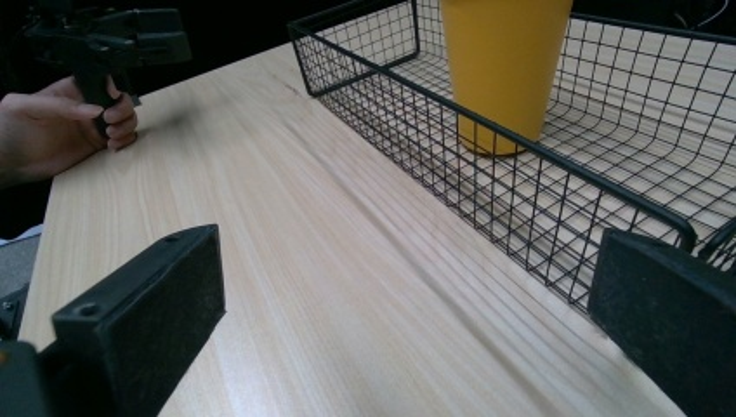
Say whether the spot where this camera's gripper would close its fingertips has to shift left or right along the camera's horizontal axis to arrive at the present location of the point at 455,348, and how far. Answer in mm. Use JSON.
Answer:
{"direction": "right", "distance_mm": 32}

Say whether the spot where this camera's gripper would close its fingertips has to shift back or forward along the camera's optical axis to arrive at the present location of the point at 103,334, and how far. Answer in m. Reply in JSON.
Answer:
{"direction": "back", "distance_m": 0.059}

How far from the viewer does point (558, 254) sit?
0.201 m

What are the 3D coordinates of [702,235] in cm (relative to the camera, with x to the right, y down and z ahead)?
(17.4, 1.4, 19.5)

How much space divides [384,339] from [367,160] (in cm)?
15.7

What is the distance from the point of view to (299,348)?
0.188m

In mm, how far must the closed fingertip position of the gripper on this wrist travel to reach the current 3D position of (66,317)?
79

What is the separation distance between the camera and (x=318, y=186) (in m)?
0.289

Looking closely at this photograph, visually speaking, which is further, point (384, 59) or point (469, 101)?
point (384, 59)

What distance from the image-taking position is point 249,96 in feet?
1.480

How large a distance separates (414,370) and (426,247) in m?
0.075

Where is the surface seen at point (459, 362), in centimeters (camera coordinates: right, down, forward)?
(4.1, 6.9, 16.9)

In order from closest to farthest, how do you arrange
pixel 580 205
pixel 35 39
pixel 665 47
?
pixel 580 205 → pixel 35 39 → pixel 665 47

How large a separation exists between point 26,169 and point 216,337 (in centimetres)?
32.1

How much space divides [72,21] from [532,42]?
1.238 feet

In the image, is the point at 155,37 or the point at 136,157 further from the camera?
the point at 136,157

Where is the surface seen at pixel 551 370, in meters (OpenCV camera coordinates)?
(0.078, 0.069, 0.159)

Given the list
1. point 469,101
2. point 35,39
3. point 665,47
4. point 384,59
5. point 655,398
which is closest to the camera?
point 655,398

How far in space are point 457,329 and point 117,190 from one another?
1.057 feet

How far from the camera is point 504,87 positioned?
9.09 inches

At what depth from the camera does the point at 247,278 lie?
0.230 m

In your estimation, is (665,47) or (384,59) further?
(384,59)

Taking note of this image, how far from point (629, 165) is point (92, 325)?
284 mm

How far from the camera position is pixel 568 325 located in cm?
17.2

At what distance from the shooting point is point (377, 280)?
0.694ft

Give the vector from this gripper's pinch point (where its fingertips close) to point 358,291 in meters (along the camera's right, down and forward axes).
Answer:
(-0.014, 0.039, 0.096)

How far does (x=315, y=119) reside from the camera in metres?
0.375
